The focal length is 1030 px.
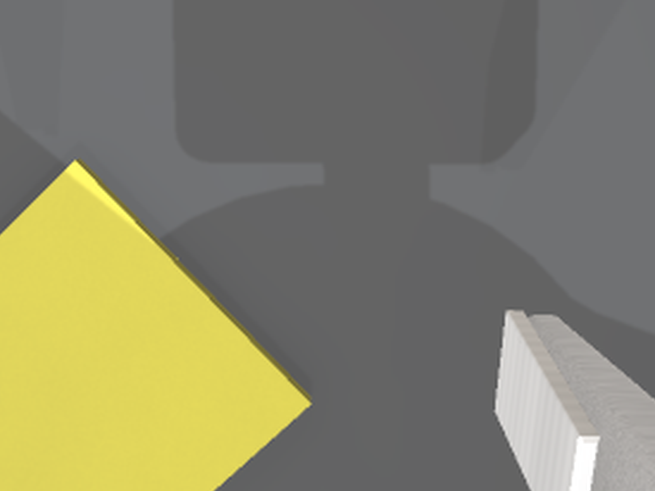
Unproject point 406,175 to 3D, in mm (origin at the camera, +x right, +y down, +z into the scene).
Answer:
(12, -11, 167)

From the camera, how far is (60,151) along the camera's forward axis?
166 millimetres

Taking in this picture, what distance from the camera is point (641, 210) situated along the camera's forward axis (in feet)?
0.553

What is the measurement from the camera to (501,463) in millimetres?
176

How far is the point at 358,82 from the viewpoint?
0.164 metres

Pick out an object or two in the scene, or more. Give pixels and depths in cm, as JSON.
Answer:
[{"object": "tile", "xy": [105, 387], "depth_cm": 16.9}]

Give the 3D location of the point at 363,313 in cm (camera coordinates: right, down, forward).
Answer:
(0.6, 1.1, 17.1)

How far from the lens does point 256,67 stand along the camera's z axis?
0.537 ft

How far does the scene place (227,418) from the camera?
0.558ft

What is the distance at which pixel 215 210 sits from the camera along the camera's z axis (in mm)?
168

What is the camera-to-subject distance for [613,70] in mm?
165
